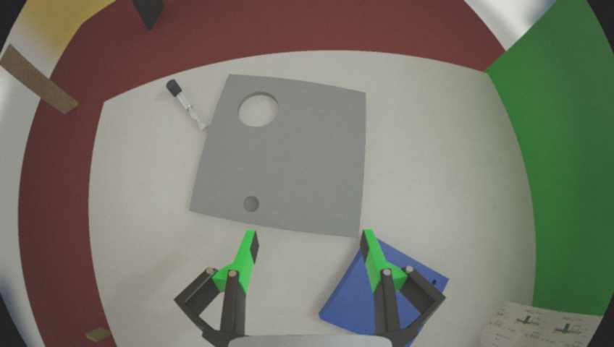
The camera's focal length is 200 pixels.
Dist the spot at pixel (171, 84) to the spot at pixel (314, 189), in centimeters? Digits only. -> 24.5
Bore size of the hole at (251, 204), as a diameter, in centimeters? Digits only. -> 1.8
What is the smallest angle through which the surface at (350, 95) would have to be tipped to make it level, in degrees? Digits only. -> 0
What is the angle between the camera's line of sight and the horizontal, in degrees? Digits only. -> 76
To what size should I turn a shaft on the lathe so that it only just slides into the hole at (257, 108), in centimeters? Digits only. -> 5.2
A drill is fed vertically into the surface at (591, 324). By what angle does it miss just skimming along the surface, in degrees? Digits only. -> 0
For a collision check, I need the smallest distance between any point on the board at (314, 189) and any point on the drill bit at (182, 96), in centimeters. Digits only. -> 0.4
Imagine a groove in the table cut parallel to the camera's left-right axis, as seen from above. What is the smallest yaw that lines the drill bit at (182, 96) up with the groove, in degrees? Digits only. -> 46
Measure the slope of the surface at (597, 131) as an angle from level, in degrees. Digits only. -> 90
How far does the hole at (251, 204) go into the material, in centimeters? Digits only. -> 0.7
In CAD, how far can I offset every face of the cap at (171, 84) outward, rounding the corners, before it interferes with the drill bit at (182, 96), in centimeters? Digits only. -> 0.5
